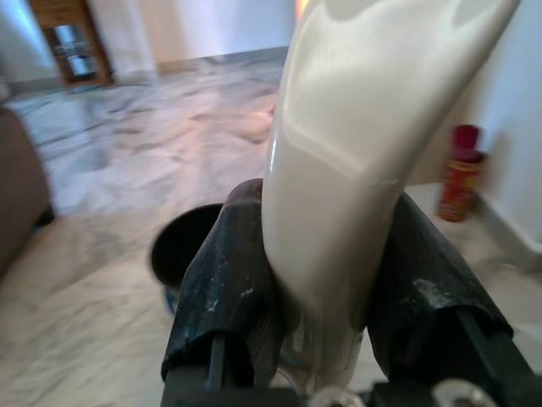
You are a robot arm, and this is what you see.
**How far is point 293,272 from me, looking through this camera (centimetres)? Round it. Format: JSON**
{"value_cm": 6}

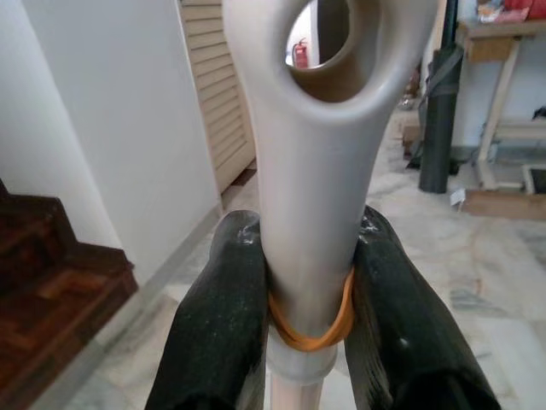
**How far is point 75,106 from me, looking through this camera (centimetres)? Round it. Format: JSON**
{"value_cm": 91}

